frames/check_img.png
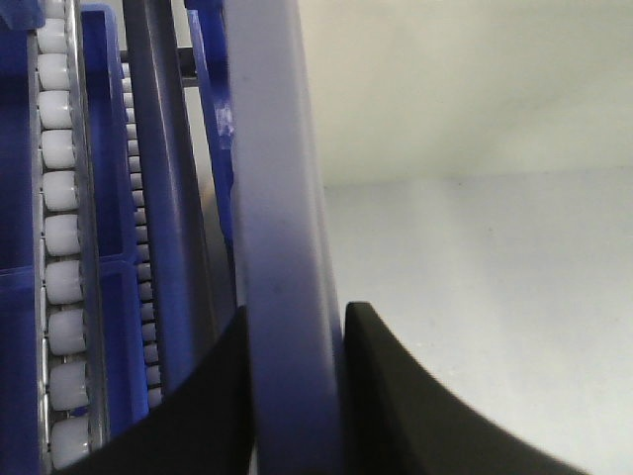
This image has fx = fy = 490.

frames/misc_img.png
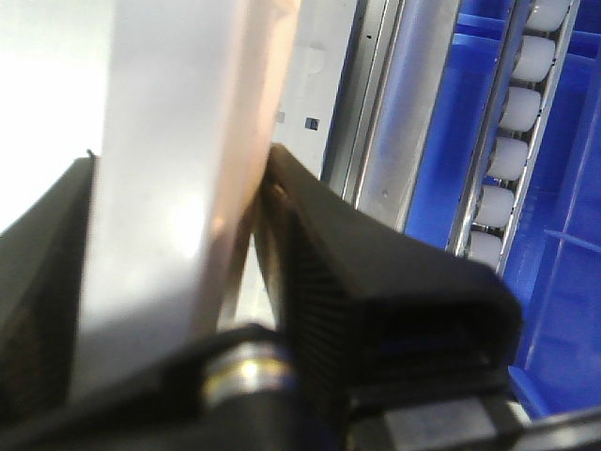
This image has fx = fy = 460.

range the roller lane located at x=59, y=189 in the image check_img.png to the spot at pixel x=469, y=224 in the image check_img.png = 30.2 cm
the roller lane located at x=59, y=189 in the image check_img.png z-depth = 37.4 cm
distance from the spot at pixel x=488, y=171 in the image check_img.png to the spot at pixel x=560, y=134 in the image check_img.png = 5.6 cm
